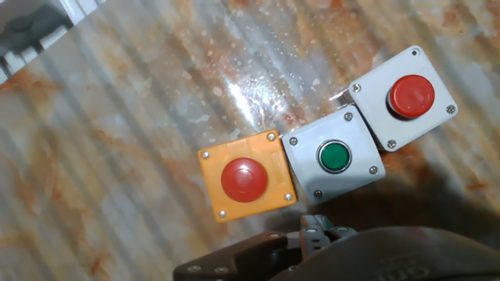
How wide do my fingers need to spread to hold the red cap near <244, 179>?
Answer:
0.040 m
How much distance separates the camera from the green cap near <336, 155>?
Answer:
0.303 m
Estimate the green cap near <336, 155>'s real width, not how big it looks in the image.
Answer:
0.026 m
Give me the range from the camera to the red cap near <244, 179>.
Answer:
0.306 m
